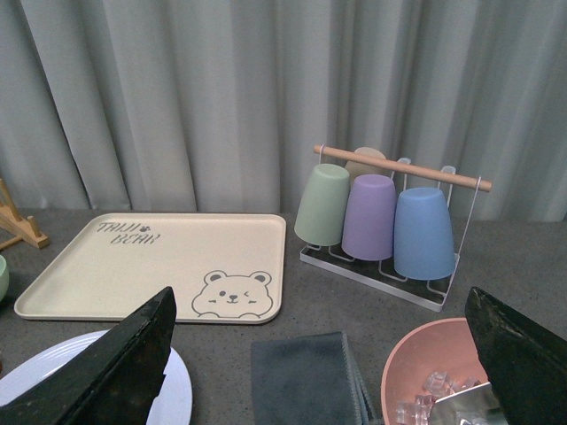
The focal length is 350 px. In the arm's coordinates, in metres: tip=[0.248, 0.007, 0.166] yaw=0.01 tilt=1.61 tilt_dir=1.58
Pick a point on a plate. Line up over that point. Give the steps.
Plate: pixel (172, 406)
Going straight down, the gripper lands: below the picture
Offset right in the picture ≈ -0.131 m
Offset up in the picture ≈ 0.142 m
Picture right, in the arm's axes = (cos(yaw), sin(yaw)) = (cos(0.01), sin(0.01)) = (1.000, 0.010)
Picture up, in the arm's axes = (-sin(yaw), cos(yaw)) = (-0.010, 1.000)
Move = offset right × picture right + offset up × picture up = -0.131 × (1.000, 0.010) + 0.142 × (-0.010, 1.000) = (-0.132, 0.141) m
Target = tip + move = (0.248, 0.007) + (-0.132, 0.141) = (0.116, 0.148) m
Length of the move = √((-0.132)² + 0.141²) = 0.193 m
Lined up before the move (within 0.02 m)? 0.193 ≥ 0.02, so no
